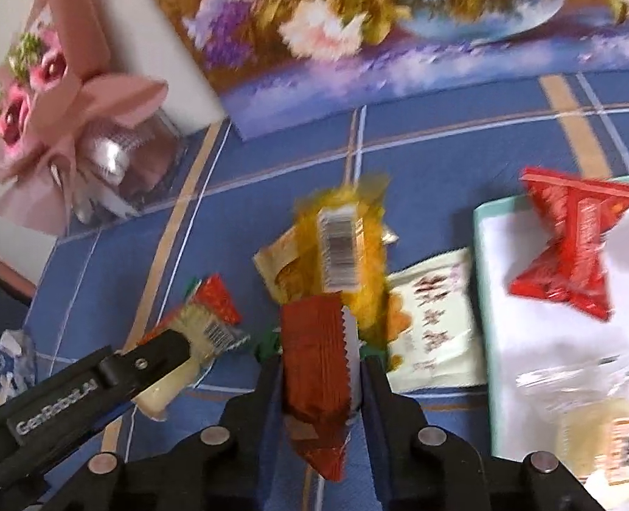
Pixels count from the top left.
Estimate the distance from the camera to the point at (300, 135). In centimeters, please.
40.4

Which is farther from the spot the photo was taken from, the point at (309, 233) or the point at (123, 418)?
point at (123, 418)

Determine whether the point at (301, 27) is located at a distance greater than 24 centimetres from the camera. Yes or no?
Yes

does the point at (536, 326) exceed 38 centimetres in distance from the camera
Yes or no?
No

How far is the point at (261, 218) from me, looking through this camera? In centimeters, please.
36.1

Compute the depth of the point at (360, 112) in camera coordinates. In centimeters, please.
37.9

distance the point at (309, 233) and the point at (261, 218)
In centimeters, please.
14.3

